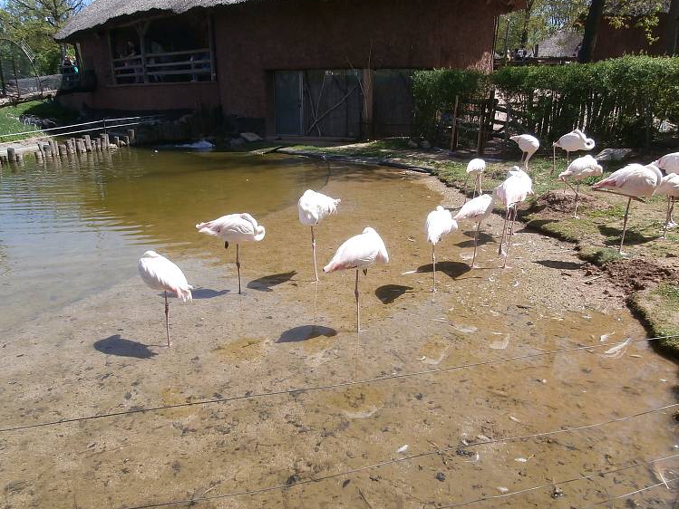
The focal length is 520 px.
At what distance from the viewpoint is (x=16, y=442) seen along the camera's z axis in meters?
3.65

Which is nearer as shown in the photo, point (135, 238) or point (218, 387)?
point (218, 387)

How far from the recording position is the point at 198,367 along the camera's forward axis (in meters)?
4.60

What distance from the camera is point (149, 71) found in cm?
2484

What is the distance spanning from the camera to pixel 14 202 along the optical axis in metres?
10.9

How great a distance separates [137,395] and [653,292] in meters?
5.16

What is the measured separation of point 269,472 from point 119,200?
933 centimetres

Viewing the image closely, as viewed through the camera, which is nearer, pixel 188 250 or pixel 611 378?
pixel 611 378

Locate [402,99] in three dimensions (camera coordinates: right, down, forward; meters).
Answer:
(2.26, -5.63, 18.99)

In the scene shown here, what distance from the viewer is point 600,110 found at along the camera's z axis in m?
13.0

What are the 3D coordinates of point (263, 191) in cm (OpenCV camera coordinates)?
(-172, -142, 1177)

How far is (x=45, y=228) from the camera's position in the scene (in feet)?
29.3

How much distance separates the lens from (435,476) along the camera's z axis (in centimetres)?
331

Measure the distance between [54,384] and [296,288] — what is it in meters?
2.80

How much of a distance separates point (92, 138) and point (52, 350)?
61.7 feet

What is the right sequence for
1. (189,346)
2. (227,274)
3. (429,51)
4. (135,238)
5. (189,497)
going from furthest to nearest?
(429,51)
(135,238)
(227,274)
(189,346)
(189,497)

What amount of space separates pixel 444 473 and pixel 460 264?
13.1 ft

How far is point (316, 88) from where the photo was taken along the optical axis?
20.0 m

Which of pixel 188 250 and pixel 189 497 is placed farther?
pixel 188 250

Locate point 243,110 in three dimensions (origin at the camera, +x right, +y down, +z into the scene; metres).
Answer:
(-3.90, -5.86, 21.16)

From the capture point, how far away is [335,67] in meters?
19.0

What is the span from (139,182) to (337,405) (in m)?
10.9

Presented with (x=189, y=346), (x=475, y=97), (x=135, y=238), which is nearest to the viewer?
(x=189, y=346)
